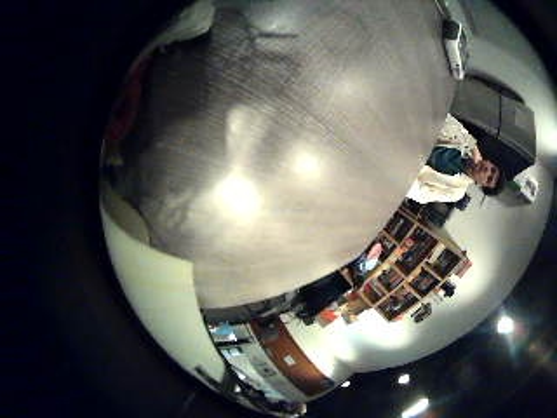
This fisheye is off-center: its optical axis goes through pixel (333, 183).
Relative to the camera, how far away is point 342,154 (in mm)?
136

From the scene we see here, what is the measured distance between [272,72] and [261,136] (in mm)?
45

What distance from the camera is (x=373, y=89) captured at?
0.380ft

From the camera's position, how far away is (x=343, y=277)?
2058 mm

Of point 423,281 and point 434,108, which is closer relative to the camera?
point 434,108

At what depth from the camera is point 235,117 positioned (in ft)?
0.211

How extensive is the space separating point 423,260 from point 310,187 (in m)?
1.917

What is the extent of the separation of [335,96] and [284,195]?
0.327 feet

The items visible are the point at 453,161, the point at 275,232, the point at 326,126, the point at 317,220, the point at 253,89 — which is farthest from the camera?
the point at 453,161

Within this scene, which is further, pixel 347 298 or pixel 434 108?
pixel 347 298

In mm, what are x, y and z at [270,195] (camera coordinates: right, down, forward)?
(-56, 11, 109)

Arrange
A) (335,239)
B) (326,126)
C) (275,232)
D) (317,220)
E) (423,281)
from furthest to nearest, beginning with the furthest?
(423,281) → (335,239) → (317,220) → (275,232) → (326,126)

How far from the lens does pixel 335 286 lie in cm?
196.2

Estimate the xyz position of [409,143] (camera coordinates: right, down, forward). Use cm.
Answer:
(15.0, -8.0, 23.0)

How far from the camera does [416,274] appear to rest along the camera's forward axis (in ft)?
4.272

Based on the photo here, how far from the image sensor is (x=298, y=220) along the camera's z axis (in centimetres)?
14.6

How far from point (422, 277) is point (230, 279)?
2.105 m

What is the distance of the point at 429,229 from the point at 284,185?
1867mm

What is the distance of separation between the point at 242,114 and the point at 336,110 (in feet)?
0.247

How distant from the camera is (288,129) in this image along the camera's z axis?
91mm

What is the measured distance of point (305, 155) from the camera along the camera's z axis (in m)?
0.111

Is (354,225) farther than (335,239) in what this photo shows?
Yes

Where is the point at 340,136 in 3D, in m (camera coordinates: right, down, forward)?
(0.006, -0.046, 0.123)
